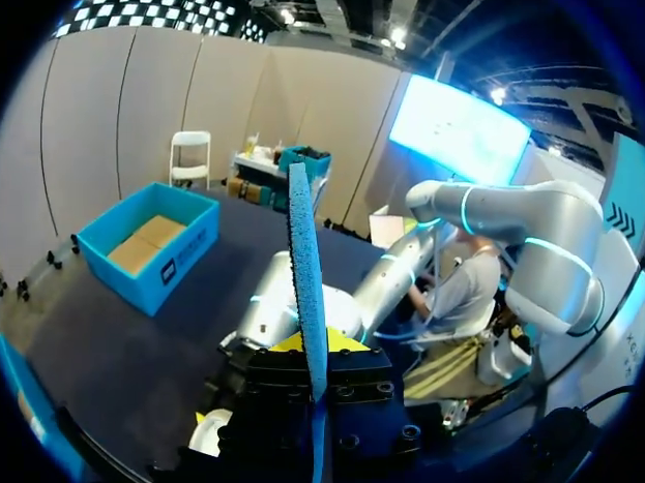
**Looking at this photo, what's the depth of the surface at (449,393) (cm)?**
115.1

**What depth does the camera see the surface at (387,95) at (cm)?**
163.9

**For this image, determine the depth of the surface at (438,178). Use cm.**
176.3

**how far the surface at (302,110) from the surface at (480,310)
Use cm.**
227.2

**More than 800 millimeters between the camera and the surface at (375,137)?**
yes

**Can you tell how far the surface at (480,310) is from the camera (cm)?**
76.8

